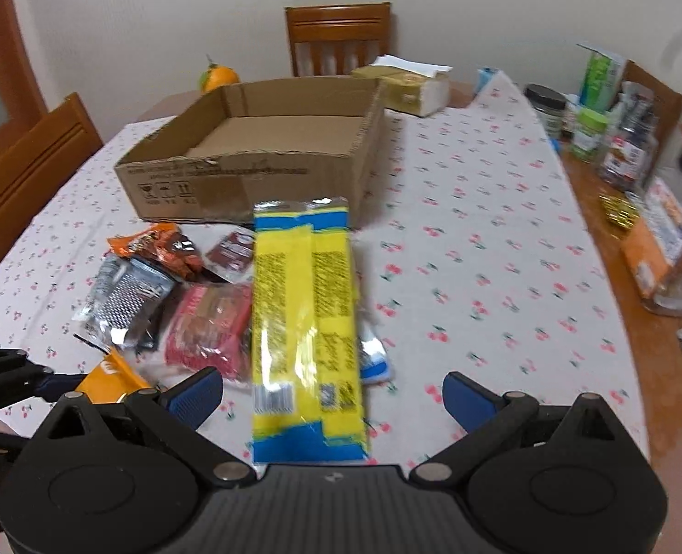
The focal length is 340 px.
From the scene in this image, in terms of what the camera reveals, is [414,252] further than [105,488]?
Yes

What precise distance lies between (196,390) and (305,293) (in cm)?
11.6

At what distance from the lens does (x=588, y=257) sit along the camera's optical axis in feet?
0.898

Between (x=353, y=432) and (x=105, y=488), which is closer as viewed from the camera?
(x=105, y=488)

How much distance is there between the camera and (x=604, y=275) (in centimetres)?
25.8

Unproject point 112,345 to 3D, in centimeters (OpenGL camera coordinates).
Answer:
(-17.5, -5.1, -21.6)

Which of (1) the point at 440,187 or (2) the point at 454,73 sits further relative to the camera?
(2) the point at 454,73

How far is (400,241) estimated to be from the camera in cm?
29.5

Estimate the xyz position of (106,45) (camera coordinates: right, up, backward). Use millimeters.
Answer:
(-1122, 1146, -1072)

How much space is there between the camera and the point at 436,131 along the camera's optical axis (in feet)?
1.444

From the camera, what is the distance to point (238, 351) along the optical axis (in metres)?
0.212

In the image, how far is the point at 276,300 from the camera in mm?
214

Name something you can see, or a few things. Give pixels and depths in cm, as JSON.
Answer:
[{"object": "long yellow-and-blue plastic snack pack", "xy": [306, 327], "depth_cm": 20.5}, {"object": "red wrapped snack", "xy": [208, 332], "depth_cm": 21.8}]

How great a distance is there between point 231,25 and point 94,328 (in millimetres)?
1371

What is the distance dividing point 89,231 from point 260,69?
1187mm

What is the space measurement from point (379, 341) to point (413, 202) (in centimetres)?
16.5

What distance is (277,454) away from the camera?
0.175 metres

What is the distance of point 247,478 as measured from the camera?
0.052m
